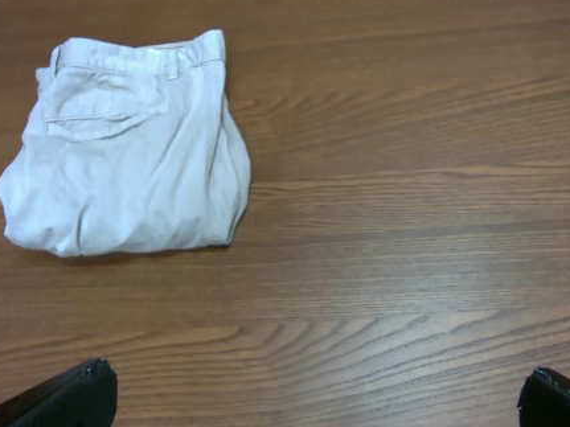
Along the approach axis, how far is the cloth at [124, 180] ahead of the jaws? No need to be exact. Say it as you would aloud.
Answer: three hundred thirty-three millimetres
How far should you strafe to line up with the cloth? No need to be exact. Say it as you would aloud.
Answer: left: one hundred ninety-five millimetres
